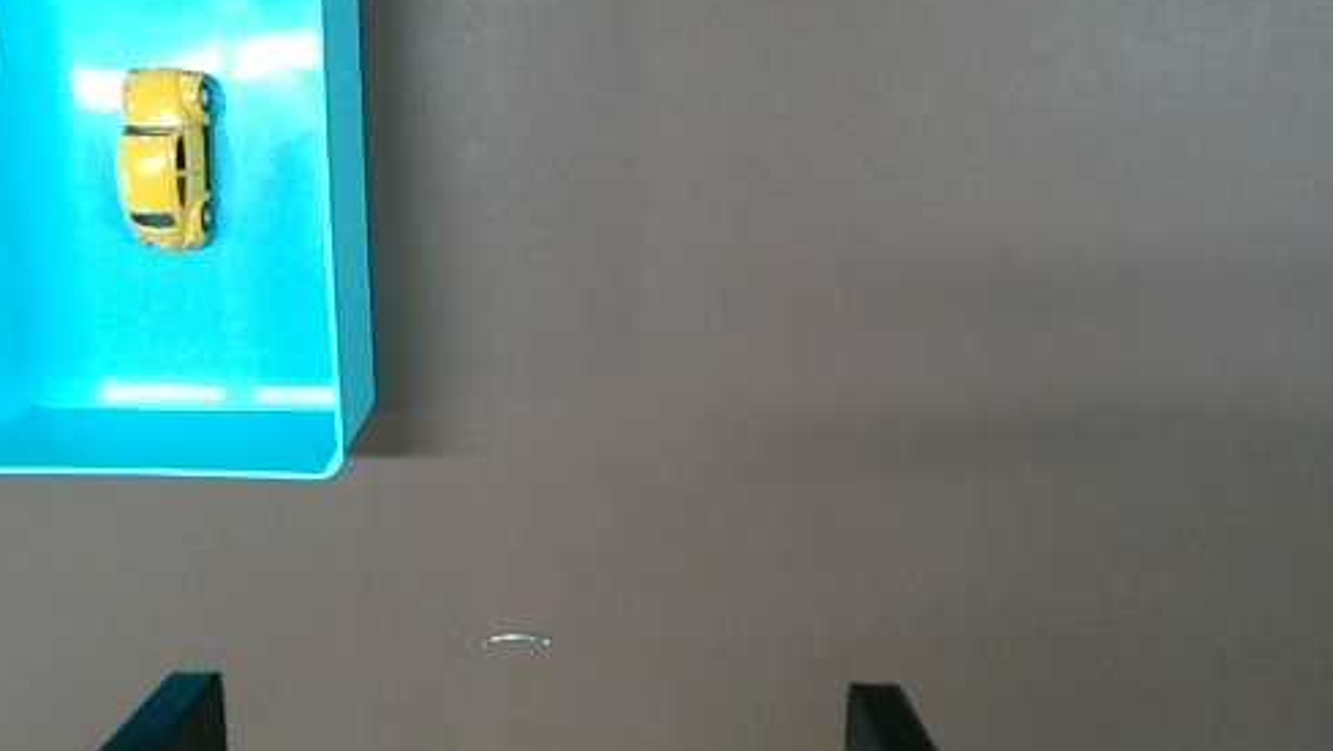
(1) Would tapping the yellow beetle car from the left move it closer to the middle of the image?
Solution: yes
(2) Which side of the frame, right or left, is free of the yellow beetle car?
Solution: right
